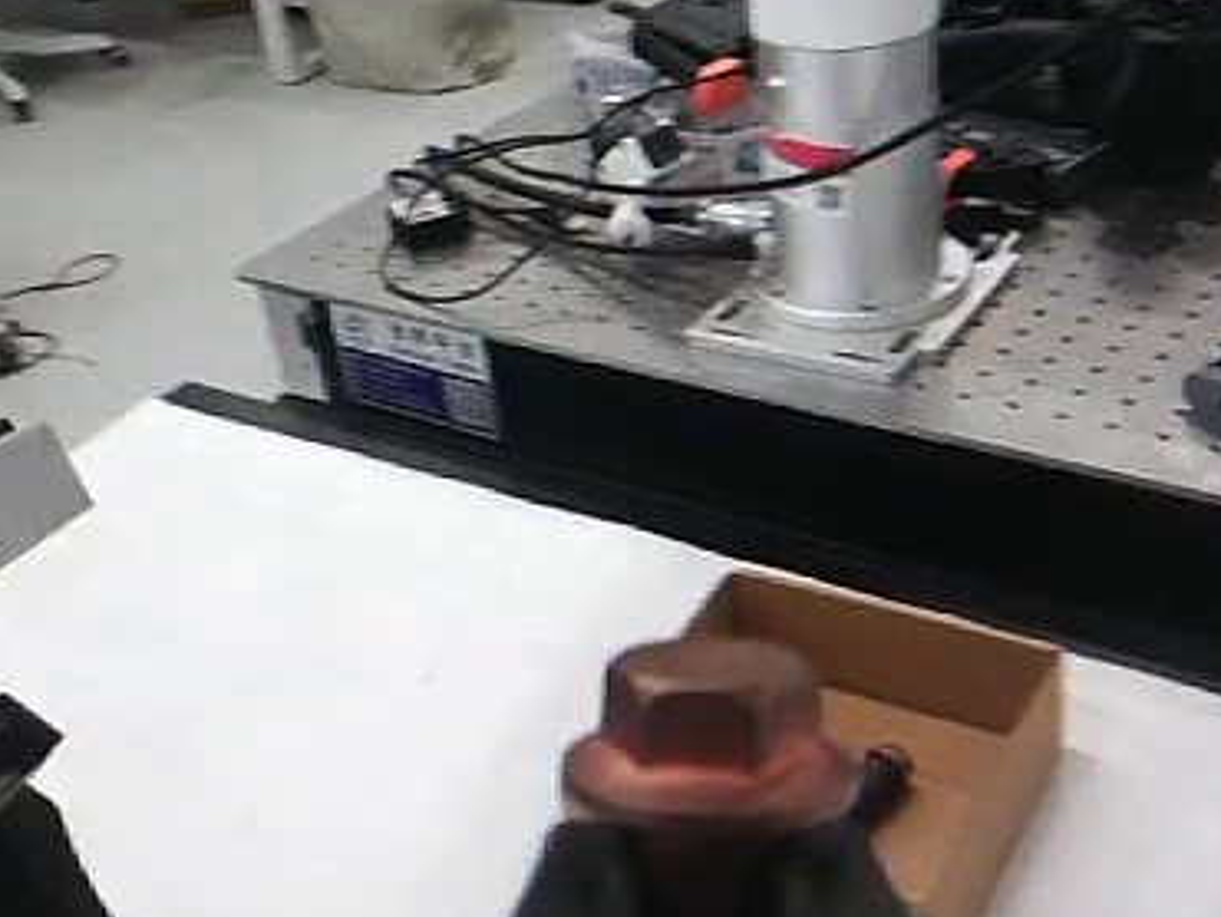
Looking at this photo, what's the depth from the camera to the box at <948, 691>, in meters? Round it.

0.66 meters

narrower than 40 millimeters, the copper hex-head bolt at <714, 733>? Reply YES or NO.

YES

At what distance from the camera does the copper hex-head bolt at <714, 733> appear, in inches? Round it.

4 inches

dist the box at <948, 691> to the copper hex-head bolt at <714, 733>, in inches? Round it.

23 inches

